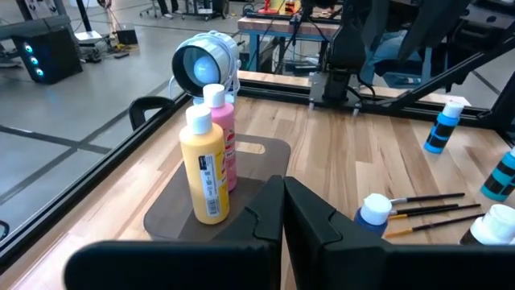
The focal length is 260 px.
[request] A person faces the camera. To push the thin dark-handled paintbrush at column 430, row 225 toward the pink bottle at column 222, row 109, which way should they slide it, their left or right?
[reply] right
[request] Sweeping the gripper from the image's right edge toward its left edge, which object does it meet first, the tall yellow-orange bottle at column 201, row 136 or the thin dark-handled paintbrush?
[reply] the thin dark-handled paintbrush
[request] If objects were handed over in order from the top of the image to the bottom, which of the thin dark-handled paintbrush or the blue bottle at column 447, row 119 would be handed over last?
[reply] the thin dark-handled paintbrush
[request] In the camera image, which way should you not move to go from the pink bottle at column 222, row 109 toward the blue bottle at column 447, row 119, right or left?
[reply] left
[request] Would light from a torch held at the blue bottle at column 447, row 119 have to travel right or left across the picture to reach the tall yellow-orange bottle at column 201, row 136?
[reply] left
